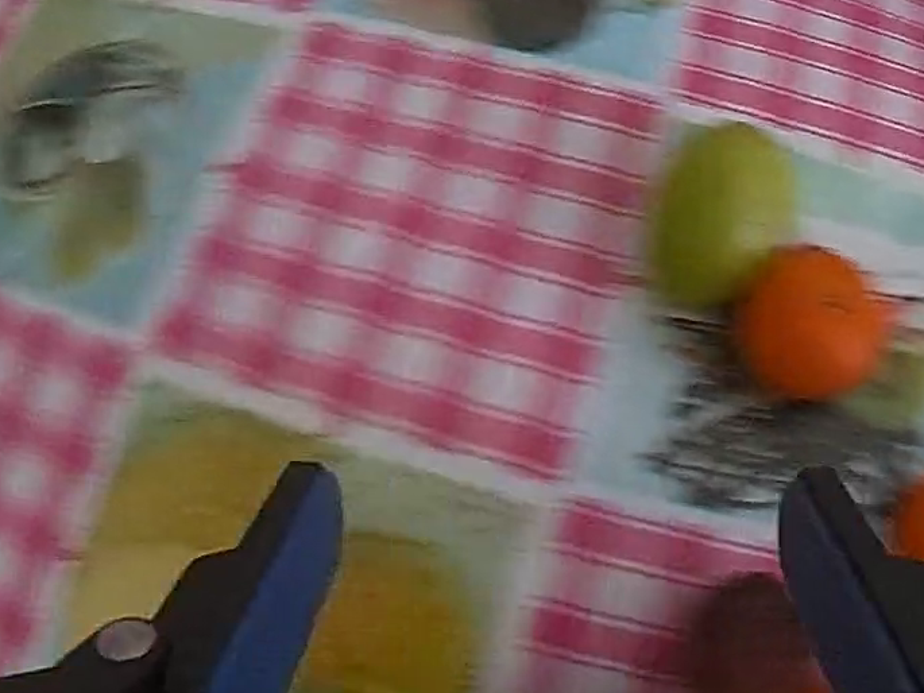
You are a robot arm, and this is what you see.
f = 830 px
How much is the width of the green fruit seen at x=722, y=211? No need to be exact. Tell me briefly.
Answer: Something like 39 millimeters.
Which one is farther, camera-wise: the dark brown wrinkled fruit seen at x=752, y=673 or the orange seen at x=811, y=326? Answer in a sentence.
Answer: My answer is the orange.
